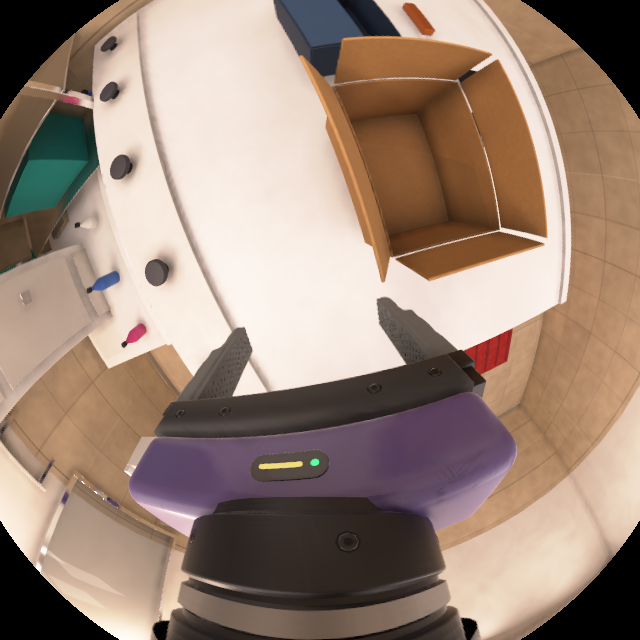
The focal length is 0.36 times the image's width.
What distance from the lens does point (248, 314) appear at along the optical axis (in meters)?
0.436

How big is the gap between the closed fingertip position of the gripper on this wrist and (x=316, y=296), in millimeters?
245

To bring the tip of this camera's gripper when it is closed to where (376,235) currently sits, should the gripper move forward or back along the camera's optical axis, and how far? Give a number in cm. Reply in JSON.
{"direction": "back", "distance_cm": 2.5}

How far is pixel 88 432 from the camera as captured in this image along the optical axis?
706mm

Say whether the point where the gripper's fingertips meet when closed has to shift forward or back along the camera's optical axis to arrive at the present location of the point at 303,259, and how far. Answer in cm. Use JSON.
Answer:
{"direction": "forward", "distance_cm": 20.8}

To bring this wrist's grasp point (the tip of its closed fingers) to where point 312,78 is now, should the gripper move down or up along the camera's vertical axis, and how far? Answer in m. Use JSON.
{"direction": "up", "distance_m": 0.173}

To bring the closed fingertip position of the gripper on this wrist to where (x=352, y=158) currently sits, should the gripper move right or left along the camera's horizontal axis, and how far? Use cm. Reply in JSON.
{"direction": "right", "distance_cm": 3.0}

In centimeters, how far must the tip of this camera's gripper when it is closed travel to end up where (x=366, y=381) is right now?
11.8

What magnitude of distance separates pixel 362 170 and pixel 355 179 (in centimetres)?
5.0

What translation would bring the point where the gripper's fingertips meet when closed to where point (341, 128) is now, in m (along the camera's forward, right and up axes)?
(-0.058, 0.023, 0.148)

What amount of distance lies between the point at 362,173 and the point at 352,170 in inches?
1.67

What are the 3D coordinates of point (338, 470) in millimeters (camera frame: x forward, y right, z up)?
(42, 4, -33)

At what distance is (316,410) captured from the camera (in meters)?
0.063

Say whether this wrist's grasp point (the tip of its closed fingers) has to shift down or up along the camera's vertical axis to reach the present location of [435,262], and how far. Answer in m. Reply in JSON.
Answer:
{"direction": "up", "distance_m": 0.056}

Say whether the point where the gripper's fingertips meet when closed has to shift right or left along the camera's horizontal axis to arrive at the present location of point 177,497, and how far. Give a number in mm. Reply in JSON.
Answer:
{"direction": "left", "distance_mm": 29}

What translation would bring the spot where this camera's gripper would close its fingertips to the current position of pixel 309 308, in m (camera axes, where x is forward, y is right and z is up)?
(0.250, -0.014, 0.027)

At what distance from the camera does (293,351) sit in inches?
18.79

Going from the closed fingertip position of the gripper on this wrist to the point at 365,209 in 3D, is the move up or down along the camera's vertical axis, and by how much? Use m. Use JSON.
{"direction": "up", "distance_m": 0.080}

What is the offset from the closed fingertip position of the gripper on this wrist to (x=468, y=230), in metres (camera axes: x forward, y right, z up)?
(0.047, 0.197, 0.119)

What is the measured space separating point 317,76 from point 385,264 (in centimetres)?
17.1
